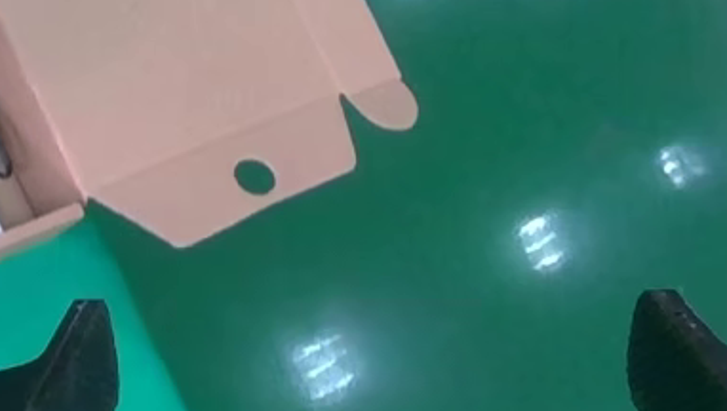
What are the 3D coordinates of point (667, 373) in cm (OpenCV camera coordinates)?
(4.9, 2.8, 13.6)

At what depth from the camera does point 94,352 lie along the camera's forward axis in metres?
0.131

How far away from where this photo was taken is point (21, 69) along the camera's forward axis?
1.315 feet

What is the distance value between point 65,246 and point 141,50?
0.366 ft

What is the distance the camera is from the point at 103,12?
43.2 centimetres

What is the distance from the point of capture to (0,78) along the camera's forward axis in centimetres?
41.2

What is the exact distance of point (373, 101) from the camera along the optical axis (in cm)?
52.2

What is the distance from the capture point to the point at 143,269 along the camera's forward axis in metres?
0.475

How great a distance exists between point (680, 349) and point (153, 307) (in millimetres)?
386

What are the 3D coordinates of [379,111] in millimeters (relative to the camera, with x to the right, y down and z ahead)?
(9, -58, 526)

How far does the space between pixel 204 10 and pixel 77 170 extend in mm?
124

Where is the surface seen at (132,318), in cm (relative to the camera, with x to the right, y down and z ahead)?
(-12.8, 6.3, 45.0)

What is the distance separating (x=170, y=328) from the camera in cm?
47.8

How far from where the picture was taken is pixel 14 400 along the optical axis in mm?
110

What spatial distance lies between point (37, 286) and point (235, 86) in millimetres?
152

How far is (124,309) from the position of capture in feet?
1.477
